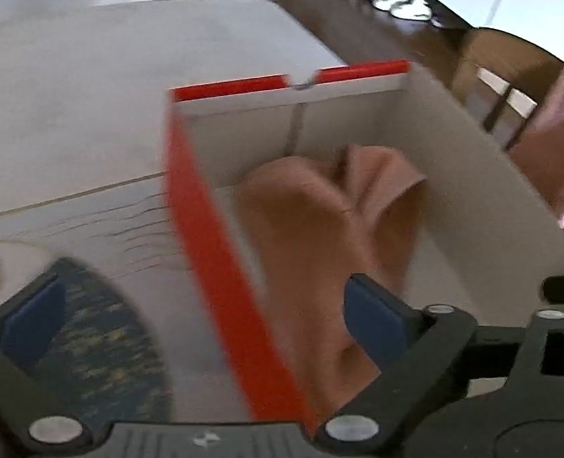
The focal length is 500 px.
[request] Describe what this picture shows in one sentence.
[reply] A brown cloth lies inside an open box with red outer sides on a pale table, with parts of a dark gripper along the bottom edge.
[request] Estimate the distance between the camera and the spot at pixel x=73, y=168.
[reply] 39.7 cm
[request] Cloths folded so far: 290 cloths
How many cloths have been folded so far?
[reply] 290 cloths
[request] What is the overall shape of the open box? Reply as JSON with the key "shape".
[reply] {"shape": "rectangular"}
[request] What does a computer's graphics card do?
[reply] It processes and produces the images shown on the screen.
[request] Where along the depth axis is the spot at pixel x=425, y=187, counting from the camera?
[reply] 40.2 cm
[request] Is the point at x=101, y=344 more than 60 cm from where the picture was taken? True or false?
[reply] False
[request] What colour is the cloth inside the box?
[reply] Brown
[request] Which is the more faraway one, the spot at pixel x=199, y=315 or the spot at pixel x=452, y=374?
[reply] The spot at pixel x=199, y=315
